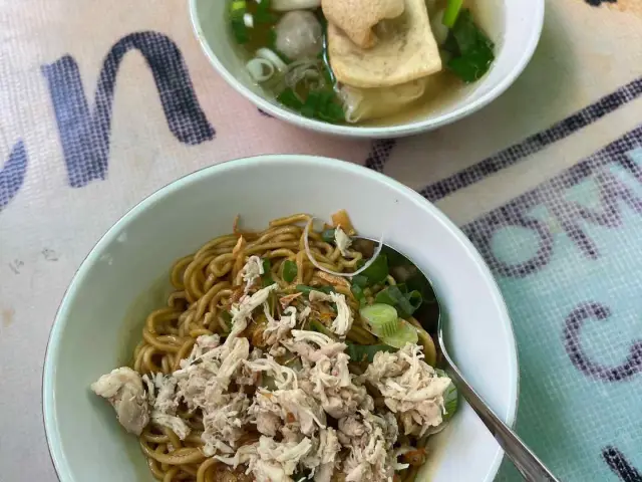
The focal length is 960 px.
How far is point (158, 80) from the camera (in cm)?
40.1
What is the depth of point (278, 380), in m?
0.309
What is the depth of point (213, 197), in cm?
33.1
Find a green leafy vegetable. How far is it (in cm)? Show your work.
Position in the image: (468, 49)
Endpoints: (462, 10), (473, 80)
Size in the image = sqrt((473 - 462)^2 + (80 - 10)^2) = 71 px
Actual size ≈ 3.0 cm
Depth = focal length * actual size / size in the image = 960 * 3.0 / 71 = 40.6 cm
